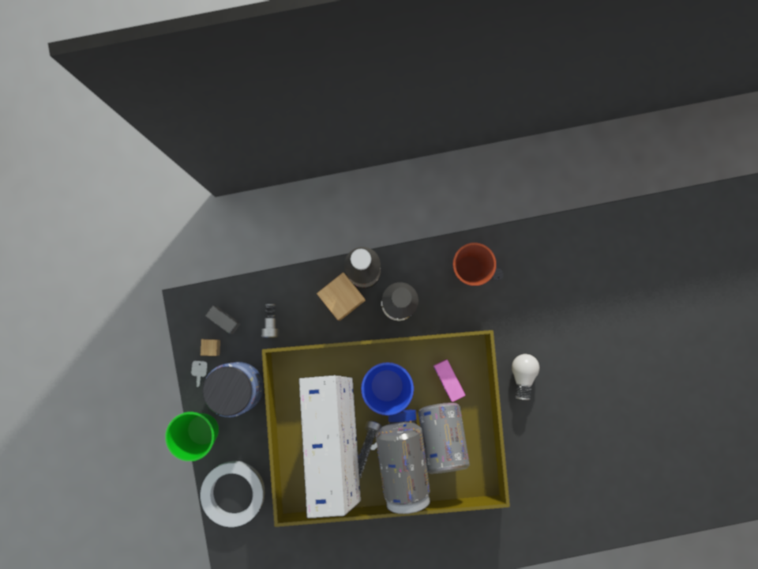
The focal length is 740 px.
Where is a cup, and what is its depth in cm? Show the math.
Location: (387, 389)
Opposite edges: (387, 363), (387, 414)
Span in pixels = 414 - 363 = 51 px
Actual span: about 9.0 cm
Depth = focal length * actual span / span in pixels = 740 * 9.0 / 51 = 130.6 cm
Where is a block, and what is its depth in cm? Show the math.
Location: (223, 319)
Opposite edges: (209, 309), (235, 329)
Span in pixels = sqrt((235 - 209)^2 + (329 - 309)^2) = 33 px
Actual span: about 5.8 cm
Depth = focal length * actual span / span in pixels = 740 * 5.8 / 33 = 130.1 cm
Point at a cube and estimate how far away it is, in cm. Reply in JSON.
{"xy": [210, 347], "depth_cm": 131.7}
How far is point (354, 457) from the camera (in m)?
1.237
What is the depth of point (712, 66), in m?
1.787
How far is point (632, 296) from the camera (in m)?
1.350
